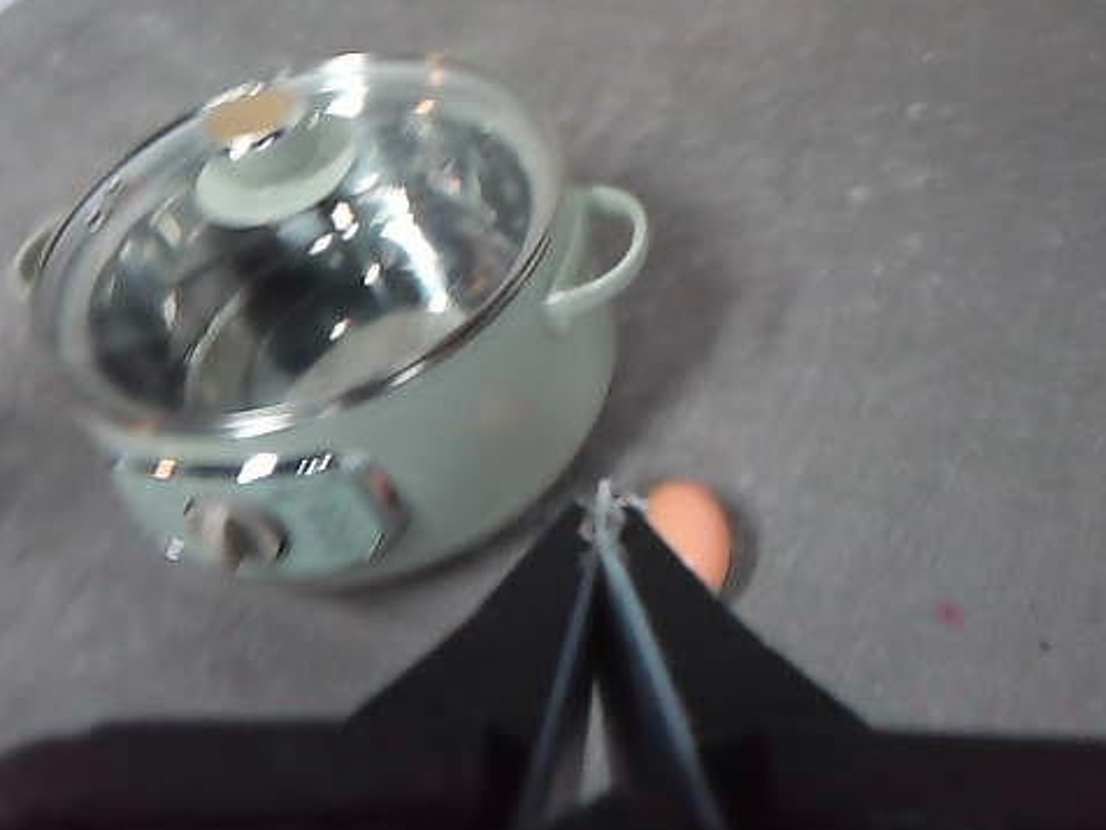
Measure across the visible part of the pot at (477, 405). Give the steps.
Real span: about 22.2 cm
Edge pixels: (108, 454), (587, 187)
Span in the image = sqrt((587 - 108)^2 + (454 - 187)^2) = 548 px
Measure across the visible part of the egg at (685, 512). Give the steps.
Real span: about 4.4 cm
Edge pixels: (659, 484), (731, 561)
Span in the image = sqrt((731 - 659)^2 + (561 - 484)^2) = 105 px
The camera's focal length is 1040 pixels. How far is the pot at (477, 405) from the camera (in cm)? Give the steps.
Depth = focal length * real span / span in the image = 1040 * 22.2 / 548 = 42.1 cm
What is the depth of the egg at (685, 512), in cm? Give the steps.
Depth = focal length * real span / span in the image = 1040 * 4.4 / 105 = 43.6 cm
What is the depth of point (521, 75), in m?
0.752
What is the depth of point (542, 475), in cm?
47.2
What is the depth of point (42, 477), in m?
0.569
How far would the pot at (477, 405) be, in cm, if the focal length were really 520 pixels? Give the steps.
Depth = focal length * real span / span in the image = 520 * 22.2 / 548 = 21.1 cm
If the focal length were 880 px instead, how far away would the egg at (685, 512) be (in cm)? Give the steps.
Depth = focal length * real span / span in the image = 880 * 4.4 / 105 = 36.9 cm
